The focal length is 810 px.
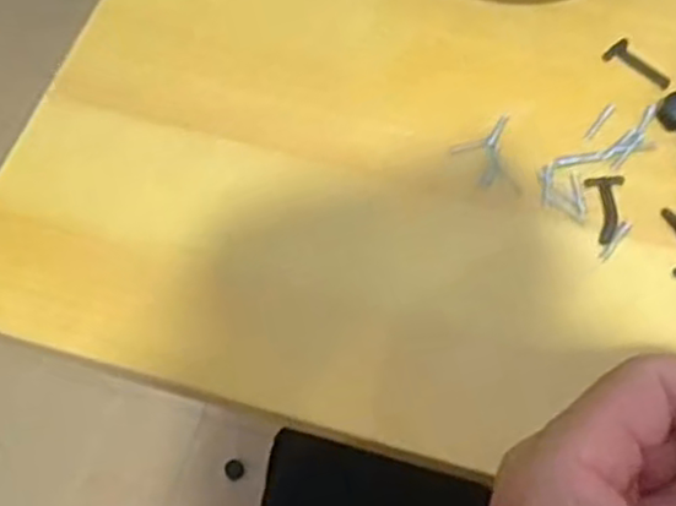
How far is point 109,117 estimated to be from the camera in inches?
12.07

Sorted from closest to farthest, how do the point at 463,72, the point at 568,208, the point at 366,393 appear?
the point at 366,393
the point at 568,208
the point at 463,72

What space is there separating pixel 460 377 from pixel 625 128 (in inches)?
4.66

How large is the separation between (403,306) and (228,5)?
153mm

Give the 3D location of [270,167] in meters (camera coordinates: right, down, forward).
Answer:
(-0.025, -0.032, 0.301)

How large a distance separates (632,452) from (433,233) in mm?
114

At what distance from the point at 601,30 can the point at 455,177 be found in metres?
0.095

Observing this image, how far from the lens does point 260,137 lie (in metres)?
0.306

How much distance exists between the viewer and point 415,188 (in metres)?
0.294

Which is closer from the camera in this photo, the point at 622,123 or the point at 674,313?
the point at 674,313

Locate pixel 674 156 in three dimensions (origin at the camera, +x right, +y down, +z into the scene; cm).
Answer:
(12.5, -3.6, 29.8)

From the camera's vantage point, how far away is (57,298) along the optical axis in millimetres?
280

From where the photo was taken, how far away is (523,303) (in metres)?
0.272

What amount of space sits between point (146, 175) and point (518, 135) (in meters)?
0.139

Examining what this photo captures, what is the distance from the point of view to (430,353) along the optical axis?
26.4cm

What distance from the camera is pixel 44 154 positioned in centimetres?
30.1

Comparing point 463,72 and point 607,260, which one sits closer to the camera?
point 607,260

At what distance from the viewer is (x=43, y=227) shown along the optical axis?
0.291 metres

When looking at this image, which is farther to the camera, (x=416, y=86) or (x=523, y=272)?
(x=416, y=86)

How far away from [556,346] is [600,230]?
47 millimetres

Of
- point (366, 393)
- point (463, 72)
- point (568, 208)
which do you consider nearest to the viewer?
point (366, 393)

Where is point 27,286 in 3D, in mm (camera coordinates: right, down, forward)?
(-107, 11, 281)

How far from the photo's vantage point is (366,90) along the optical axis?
0.317 meters
